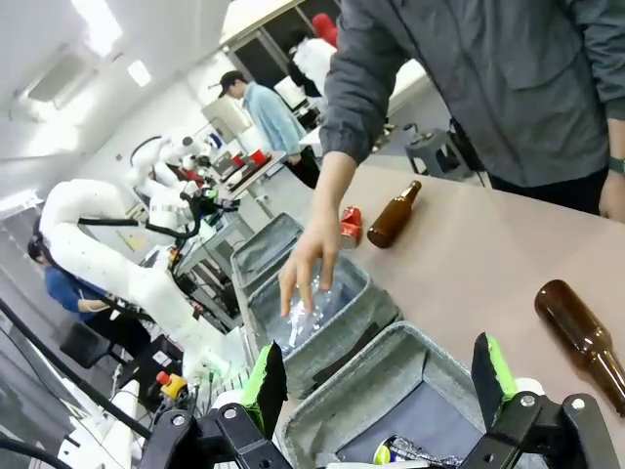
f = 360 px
How far is the spot at column 583, row 265 located from the Can basket at column 333, row 401?
A: 382 mm B: 197 mm C: 102 mm
A

What's the camera's distance to the spot at column 349, row 266?
A: 133 mm B: 286 mm C: 615 mm D: 1324 mm
C

Compute the depth of the spot at column 548, row 67 in camera coordinates.
A: 377 mm B: 667 mm
A

Which is the closer of the two, the Can basket at column 333, row 401 or the spot at column 28, row 69?
A: the spot at column 28, row 69 B: the Can basket at column 333, row 401
B

Which is closer to the camera if you compare the spot at column 583, row 265 and the spot at column 17, row 402?
A: the spot at column 17, row 402 B: the spot at column 583, row 265
B

The spot at column 401, row 241 is how far from the camera?
A: 701 mm B: 1113 mm C: 442 mm D: 1768 mm
A

what is distance between the spot at column 548, row 67 and the spot at column 349, row 266
A: 912 mm B: 459 mm C: 3598 mm D: 1811 mm
B

Could you work out the distance between the spot at column 356, row 177 and the spot at column 28, row 69?
A: 4952 mm B: 1413 mm C: 9268 mm D: 2646 mm
D

